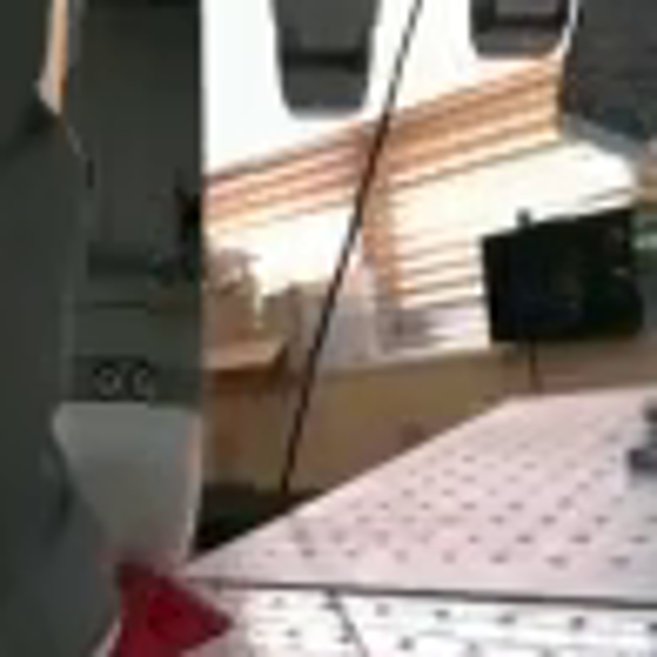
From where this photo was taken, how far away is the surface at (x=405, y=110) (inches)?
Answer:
Maybe 123.4 inches.
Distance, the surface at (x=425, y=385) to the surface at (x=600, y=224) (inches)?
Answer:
Somewhere around 26.1 inches.
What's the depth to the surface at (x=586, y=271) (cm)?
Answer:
252.8 centimetres or so.
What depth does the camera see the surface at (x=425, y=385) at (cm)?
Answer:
Estimated at 288.9 centimetres.
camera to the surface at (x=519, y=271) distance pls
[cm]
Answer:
Approximately 265.2 centimetres.
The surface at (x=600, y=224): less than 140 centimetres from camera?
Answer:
no
